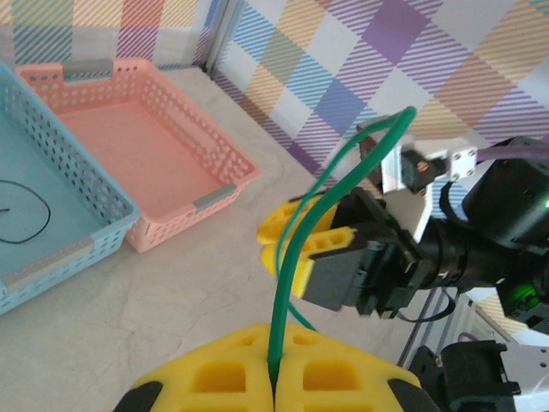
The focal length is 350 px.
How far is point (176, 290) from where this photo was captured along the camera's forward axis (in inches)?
17.37

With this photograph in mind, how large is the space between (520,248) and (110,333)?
15.32 inches

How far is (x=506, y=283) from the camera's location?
27.6 cm

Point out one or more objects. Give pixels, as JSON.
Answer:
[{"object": "green cable", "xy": [280, 302]}]

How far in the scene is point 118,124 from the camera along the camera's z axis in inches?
22.63

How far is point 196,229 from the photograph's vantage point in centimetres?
51.7

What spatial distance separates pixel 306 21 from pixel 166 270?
1.866 ft

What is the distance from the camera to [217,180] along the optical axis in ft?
1.945

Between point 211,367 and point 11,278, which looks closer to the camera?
point 211,367

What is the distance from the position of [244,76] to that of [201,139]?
1.105 feet

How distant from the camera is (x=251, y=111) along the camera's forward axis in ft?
2.861

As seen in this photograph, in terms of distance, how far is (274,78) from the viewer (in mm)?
804

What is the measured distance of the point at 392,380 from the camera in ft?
0.202

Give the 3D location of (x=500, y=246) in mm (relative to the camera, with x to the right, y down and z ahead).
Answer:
(169, 30, 260)

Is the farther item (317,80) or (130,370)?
(317,80)

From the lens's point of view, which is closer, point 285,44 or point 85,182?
point 85,182

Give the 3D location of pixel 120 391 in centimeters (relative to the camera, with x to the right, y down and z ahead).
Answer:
(-15.5, 18.6, 34.5)

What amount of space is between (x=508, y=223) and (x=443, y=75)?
46.7 centimetres
